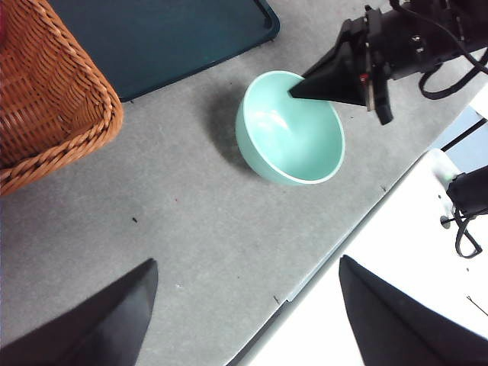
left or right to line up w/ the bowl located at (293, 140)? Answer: right
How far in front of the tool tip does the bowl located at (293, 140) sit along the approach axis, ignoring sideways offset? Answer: around 29.0 cm
